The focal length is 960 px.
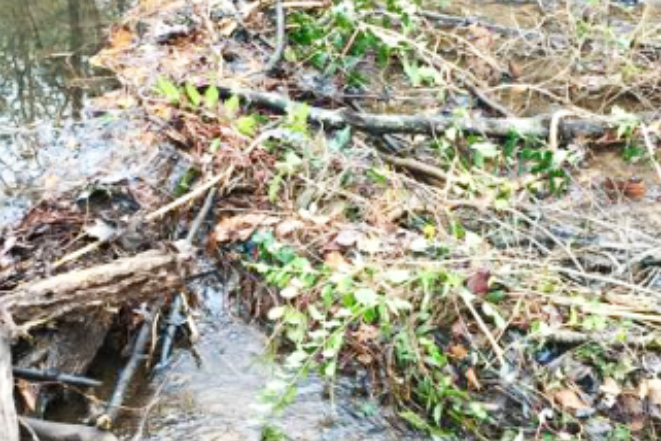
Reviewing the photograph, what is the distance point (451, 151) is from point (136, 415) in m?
2.23

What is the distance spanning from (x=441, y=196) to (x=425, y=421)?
3.99 ft

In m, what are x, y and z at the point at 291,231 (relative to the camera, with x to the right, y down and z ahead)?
(-0.18, 0.05, 4.27)

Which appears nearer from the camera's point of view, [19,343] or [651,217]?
[19,343]

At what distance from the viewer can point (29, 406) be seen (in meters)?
3.50

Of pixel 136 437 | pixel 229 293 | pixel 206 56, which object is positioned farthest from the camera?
pixel 206 56

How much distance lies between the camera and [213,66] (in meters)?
5.60

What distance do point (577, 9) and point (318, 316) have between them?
163 inches

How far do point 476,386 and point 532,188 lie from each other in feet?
4.99

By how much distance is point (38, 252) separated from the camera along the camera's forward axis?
3967mm

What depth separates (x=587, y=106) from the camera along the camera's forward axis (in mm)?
5940

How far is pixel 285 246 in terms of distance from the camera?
164 inches

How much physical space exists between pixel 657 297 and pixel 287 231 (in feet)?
5.06

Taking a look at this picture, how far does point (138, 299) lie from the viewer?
12.4 ft

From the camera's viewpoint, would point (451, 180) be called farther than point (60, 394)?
Yes

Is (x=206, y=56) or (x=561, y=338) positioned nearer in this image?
(x=561, y=338)

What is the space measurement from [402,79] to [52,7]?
2.89 metres

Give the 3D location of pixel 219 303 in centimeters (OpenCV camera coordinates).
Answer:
(-50, 37, 434)

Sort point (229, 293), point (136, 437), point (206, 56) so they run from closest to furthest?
point (136, 437), point (229, 293), point (206, 56)

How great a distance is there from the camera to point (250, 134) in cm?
461

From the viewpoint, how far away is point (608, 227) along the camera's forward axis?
436 centimetres

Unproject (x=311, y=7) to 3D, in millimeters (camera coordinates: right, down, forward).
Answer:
(-127, -1473, 6548)

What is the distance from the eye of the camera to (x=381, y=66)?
20.4 ft
